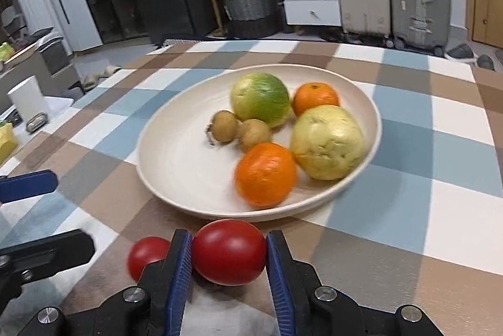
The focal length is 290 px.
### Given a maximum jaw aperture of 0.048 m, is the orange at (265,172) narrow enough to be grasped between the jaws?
Yes

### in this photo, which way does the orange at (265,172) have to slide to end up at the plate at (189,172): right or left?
Left

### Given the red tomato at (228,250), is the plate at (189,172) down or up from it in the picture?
Up

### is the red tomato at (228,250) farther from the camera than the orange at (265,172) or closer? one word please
Closer

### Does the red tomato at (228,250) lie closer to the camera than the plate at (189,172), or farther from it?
Closer

